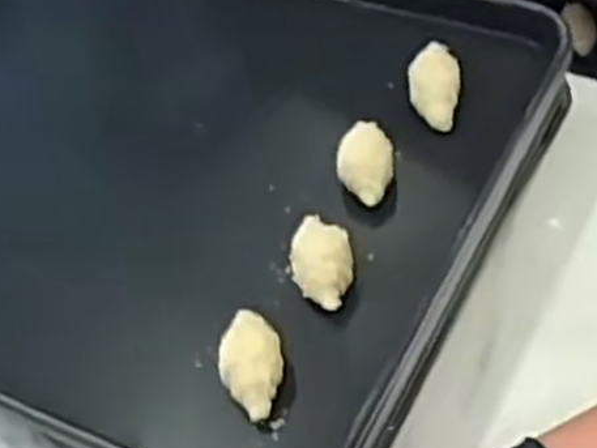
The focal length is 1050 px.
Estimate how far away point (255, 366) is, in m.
0.570
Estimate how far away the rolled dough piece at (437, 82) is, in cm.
69.6
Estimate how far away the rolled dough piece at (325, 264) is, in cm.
61.5
